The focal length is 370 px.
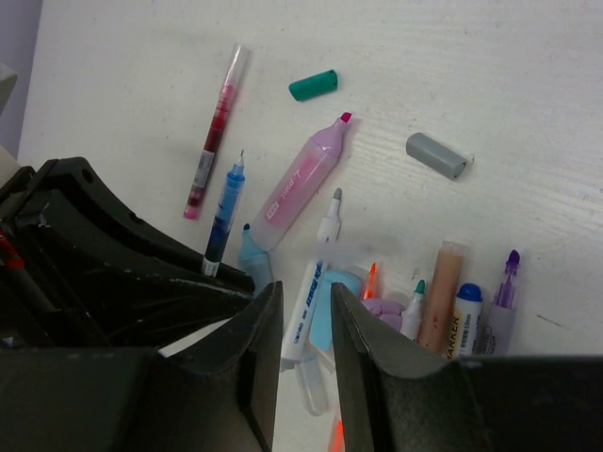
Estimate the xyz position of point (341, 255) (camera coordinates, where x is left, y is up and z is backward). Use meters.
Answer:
(-0.020, -0.014, -0.224)

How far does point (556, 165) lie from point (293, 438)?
218 mm

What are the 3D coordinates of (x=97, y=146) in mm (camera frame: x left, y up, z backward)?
(238, 96, -413)

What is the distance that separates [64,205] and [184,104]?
0.620 feet

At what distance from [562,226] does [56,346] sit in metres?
0.24

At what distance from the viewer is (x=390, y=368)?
2.59 inches

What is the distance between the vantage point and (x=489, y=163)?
17.9cm

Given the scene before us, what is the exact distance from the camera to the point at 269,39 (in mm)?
266

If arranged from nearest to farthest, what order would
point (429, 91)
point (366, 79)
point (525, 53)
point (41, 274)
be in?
point (41, 274)
point (525, 53)
point (429, 91)
point (366, 79)

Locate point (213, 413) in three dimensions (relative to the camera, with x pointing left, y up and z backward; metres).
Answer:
(0.015, -0.029, -0.059)

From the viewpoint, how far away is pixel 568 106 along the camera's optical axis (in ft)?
0.53

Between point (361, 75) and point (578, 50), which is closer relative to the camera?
point (578, 50)

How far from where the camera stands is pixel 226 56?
0.29 metres

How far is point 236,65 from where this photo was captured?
281mm

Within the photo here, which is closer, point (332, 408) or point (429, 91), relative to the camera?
point (429, 91)

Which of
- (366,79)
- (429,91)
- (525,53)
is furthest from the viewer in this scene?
(366,79)

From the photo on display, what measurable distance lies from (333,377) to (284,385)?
40mm

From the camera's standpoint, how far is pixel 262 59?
0.27 meters

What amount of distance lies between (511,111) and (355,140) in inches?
3.28

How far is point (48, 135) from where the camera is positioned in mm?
497

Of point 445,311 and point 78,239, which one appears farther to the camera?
point 445,311

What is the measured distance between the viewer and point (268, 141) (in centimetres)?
26.2

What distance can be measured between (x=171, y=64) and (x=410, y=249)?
0.907ft
